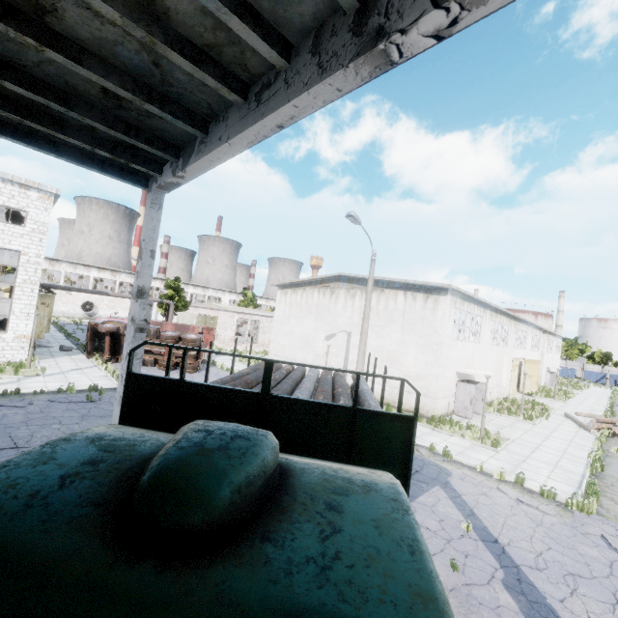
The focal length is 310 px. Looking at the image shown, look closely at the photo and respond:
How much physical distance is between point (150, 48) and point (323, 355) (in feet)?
73.1

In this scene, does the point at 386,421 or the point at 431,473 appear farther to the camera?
the point at 431,473

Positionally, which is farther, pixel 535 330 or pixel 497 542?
pixel 535 330

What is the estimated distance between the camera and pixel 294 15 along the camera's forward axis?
3.70 m

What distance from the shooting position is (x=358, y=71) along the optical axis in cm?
334

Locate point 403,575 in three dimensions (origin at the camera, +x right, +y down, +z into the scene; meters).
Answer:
(0.45, 1.27, 1.48)

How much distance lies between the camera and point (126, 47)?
4.29 meters

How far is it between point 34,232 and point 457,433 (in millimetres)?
28118

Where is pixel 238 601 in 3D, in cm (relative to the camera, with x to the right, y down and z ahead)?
(-29, 120, 127)

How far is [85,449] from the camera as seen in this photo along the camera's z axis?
2238 mm

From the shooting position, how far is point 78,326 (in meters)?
43.5

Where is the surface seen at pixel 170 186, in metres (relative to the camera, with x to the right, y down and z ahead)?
(-3.28, -2.89, 7.32)

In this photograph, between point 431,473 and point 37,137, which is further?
point 431,473

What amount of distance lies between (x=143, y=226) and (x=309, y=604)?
846 centimetres

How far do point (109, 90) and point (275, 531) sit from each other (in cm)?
668

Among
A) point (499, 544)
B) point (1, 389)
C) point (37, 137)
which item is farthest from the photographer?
point (1, 389)

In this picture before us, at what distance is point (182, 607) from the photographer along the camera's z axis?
1.22 metres

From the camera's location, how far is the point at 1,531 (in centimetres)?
145

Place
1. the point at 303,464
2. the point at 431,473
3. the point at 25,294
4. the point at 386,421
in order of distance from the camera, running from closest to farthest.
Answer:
the point at 303,464, the point at 386,421, the point at 431,473, the point at 25,294

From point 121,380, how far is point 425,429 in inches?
583

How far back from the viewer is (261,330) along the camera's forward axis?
41.1 metres

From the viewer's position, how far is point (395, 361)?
67.3 feet

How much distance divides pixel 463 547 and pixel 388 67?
9.64 metres
